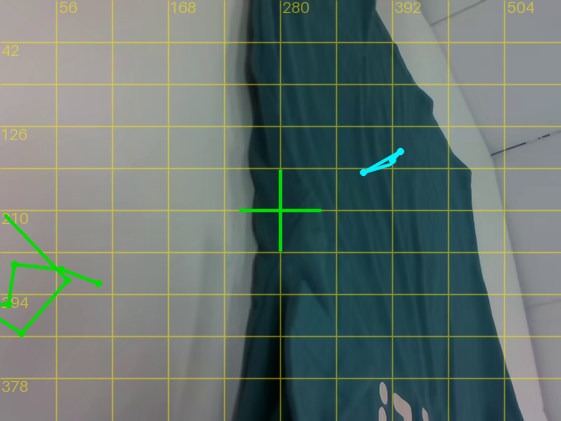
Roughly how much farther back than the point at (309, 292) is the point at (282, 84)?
Approximately 8.5cm
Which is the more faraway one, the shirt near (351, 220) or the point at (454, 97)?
The point at (454, 97)
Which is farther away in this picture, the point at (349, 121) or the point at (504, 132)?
The point at (504, 132)
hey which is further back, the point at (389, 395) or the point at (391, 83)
The point at (391, 83)
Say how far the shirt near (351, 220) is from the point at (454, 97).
Approximately 71.9cm
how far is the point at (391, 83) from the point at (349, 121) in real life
Approximately 19.1cm
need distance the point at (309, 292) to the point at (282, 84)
Approximately 14.9cm
